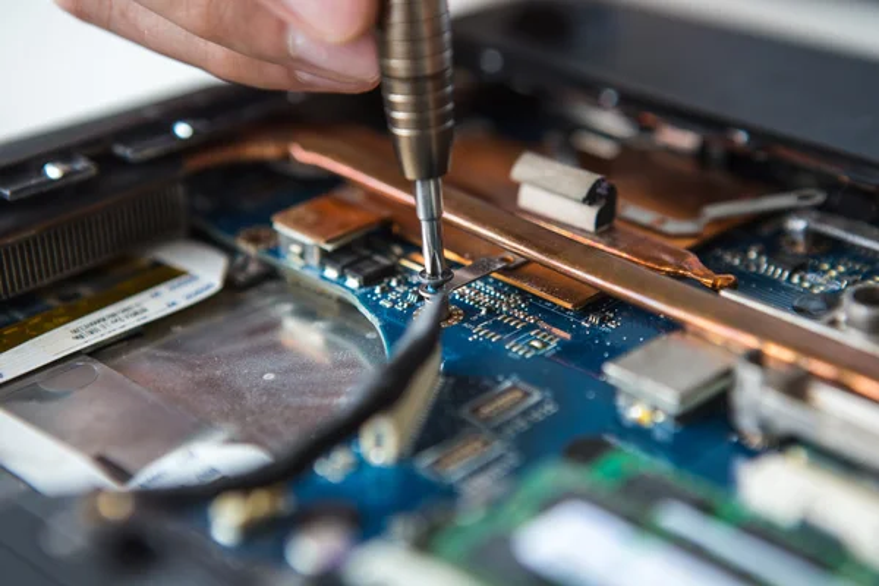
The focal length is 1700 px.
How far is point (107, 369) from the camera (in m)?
0.304
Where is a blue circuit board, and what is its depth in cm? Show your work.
Location: (490, 369)
Edge pixels: (199, 224), (731, 466)
Size in pixels = √((731 − 199)² + (466 − 224)²) = 584 px
Actual size ≈ 9.8 cm
Distance = focal length × actual size / size in pixels = 1700 × 9.8 / 584 = 28.5 cm
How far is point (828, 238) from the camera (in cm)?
32.6
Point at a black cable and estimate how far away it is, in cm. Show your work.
Location: (328, 431)
Edge pixels: (144, 504), (440, 331)
Size in pixels = √((440 − 144)² + (504 − 331)²) = 343 px
Actual size ≈ 5.2 cm
Distance = focal length × actual size / size in pixels = 1700 × 5.2 / 343 = 25.8 cm
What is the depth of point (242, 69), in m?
0.322
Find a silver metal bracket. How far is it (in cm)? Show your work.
Location: (720, 211)
Edge pixels: (620, 217), (826, 195)
Size in pixels = √((826 − 620)² + (217 − 195)²) = 207 px
Actual size ≈ 4.0 cm
Distance = focal length × actual size / size in pixels = 1700 × 4.0 / 207 = 32.9 cm
